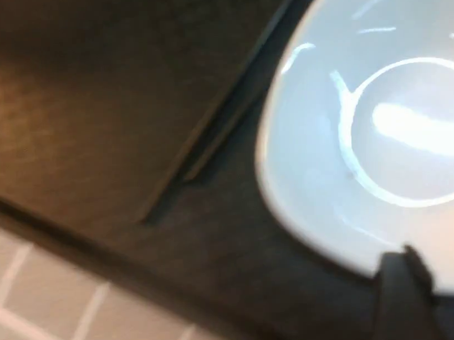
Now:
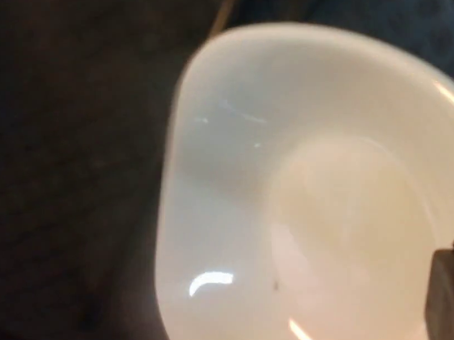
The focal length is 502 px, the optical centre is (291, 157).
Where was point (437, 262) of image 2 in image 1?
on the gripper
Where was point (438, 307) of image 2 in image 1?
on the gripper
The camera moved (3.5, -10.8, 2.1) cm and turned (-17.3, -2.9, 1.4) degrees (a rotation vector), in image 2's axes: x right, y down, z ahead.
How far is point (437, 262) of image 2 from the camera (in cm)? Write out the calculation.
Same point in image 1: it moves with the camera, so can't triangulate
Depth by eye ≈ 10.4 cm
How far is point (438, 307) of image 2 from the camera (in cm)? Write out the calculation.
Same point in image 1: it moves with the camera, so can't triangulate
Depth by eye ≈ 9.9 cm
